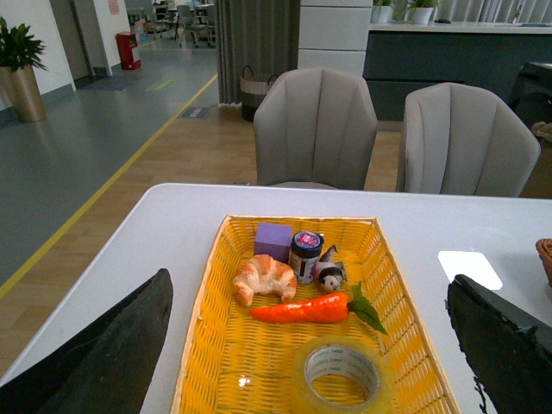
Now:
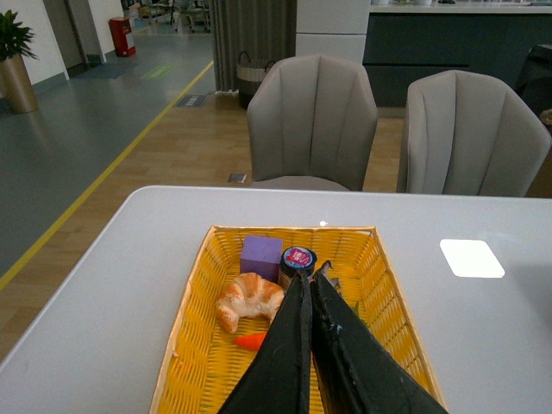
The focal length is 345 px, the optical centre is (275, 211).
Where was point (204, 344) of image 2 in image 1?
[223, 315]
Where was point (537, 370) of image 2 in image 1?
hidden
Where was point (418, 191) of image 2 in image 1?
[416, 192]
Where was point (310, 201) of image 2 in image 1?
[315, 199]
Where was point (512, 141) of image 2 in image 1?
[503, 148]
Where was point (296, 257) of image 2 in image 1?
[305, 239]
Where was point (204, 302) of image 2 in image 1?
[222, 279]
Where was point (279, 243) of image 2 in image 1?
[289, 230]
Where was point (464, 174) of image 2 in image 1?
[459, 179]
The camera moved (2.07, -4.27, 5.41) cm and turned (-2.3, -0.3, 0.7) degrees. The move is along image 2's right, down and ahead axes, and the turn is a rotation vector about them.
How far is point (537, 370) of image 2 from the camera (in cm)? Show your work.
In image 1: hidden, so can't triangulate
Depth: about 44.0 cm
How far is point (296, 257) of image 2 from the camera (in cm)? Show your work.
In image 1: (305, 239)
Lens distortion: small
With the camera's turn undone = (305, 239) rotated by (2.3, 0.3, -0.7) degrees = (307, 225)
Parallax in y = 225 - 257 = -32 px
Pixels from centre = 225 - 211 = 14 px
Depth = (focal length * move down - pixels from centre * move ahead) / parallax = (345 * (-4.27) - 14 * 5.41) / (-32) = (-1473.15 - 75.74) / (-32) = -1548.89 / (-32) = 48.4 cm
